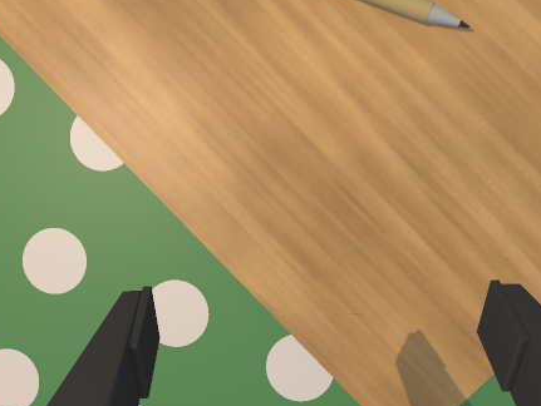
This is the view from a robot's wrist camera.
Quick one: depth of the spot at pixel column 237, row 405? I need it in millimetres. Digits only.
236

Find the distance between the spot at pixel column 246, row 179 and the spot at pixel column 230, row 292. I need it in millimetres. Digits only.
47

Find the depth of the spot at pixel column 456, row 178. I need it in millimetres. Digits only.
230

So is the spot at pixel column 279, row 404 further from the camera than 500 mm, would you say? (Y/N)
N

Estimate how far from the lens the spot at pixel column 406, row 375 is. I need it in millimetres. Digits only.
230

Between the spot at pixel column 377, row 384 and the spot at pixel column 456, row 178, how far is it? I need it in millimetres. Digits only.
88

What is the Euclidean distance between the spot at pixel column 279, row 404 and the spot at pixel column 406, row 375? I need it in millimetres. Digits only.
53

